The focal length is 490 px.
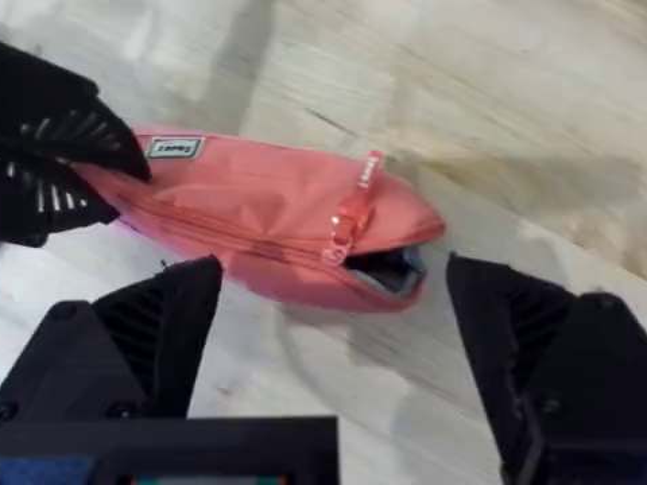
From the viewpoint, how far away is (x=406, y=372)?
1.136 feet

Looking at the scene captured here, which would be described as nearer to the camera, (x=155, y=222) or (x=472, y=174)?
(x=155, y=222)

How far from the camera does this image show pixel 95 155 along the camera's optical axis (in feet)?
0.84

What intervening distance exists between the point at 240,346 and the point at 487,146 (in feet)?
0.73

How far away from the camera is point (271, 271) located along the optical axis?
0.898 ft

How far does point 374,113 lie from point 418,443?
0.23m

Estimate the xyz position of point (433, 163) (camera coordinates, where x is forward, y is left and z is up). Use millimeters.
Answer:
(331, -74, 53)

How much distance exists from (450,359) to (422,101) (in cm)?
17.7

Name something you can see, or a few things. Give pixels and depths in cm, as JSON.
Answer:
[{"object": "zipper", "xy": [352, 217], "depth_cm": 26.8}]

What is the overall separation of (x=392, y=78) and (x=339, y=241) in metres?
0.13

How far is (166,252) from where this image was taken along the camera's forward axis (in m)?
0.36

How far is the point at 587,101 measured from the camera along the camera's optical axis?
315mm

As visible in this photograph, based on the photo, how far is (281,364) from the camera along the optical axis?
0.36 meters

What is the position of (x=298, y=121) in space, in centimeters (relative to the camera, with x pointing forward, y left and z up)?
(34.1, 1.7, 8.4)

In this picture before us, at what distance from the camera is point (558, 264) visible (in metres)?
0.33

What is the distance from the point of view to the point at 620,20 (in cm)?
30.9

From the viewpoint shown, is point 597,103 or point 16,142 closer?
point 16,142

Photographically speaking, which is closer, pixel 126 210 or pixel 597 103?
pixel 126 210
